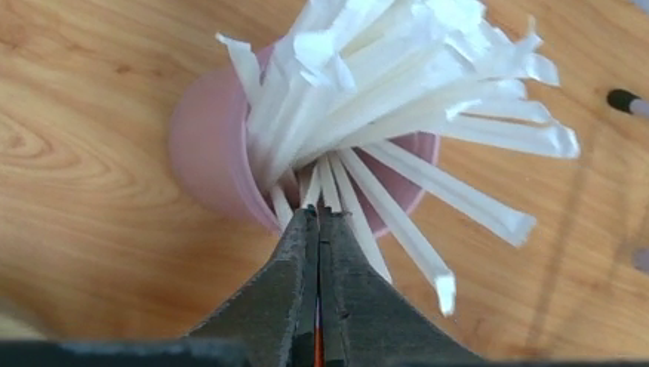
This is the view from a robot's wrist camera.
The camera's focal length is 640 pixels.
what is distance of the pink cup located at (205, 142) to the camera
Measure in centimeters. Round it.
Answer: around 35 cm
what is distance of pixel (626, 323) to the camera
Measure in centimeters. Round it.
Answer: around 60 cm
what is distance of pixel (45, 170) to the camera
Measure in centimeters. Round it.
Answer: around 39 cm
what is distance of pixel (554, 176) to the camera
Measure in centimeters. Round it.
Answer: around 56 cm
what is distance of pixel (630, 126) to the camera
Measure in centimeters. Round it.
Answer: around 60 cm
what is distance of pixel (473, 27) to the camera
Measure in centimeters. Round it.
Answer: around 24 cm
